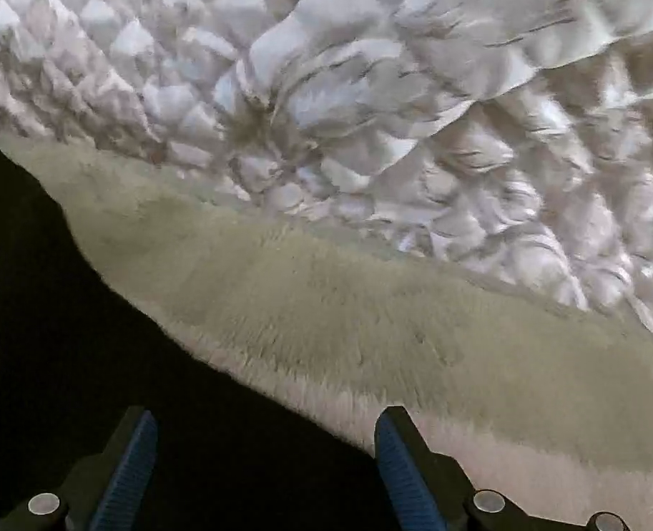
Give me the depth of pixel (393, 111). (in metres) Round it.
0.18
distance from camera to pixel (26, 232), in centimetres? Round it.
18
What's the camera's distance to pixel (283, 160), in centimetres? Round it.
22
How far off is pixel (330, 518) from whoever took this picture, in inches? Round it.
5
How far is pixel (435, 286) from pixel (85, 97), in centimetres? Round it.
23
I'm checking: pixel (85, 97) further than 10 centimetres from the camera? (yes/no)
yes
